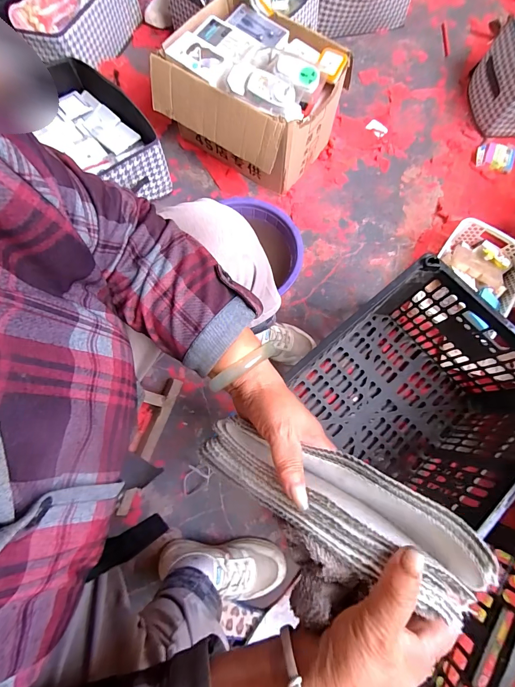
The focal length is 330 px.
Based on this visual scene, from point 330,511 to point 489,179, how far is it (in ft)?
3.743

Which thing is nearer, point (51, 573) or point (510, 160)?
point (51, 573)

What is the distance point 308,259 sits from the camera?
897 millimetres

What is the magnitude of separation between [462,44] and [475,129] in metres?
0.454

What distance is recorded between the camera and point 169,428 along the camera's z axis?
0.798 metres

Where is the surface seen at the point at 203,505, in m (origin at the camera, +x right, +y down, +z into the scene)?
(-0.114, 0.337, 0.762)

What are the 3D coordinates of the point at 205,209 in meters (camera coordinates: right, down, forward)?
(-0.061, -0.162, 0.380)

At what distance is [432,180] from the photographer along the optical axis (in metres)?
0.953

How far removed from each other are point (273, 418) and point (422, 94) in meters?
1.310

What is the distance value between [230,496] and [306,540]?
523mm

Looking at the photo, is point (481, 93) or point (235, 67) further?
point (481, 93)

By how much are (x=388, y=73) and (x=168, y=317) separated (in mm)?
1294

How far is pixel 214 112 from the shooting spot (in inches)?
29.01

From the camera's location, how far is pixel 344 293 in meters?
0.848

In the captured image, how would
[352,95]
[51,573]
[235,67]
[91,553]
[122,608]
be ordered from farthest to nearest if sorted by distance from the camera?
[352,95] → [235,67] → [122,608] → [91,553] → [51,573]

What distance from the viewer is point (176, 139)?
99.6cm

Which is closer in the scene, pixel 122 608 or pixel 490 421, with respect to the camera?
pixel 122 608

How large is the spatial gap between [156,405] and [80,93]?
0.952 meters

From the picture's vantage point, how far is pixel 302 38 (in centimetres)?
72.2

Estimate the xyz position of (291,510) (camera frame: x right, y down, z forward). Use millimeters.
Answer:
(28, 130, 284)

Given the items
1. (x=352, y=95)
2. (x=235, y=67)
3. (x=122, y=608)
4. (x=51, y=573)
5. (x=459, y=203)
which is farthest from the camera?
(x=352, y=95)

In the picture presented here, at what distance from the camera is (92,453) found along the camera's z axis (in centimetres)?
25.8

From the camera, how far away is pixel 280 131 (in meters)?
0.680
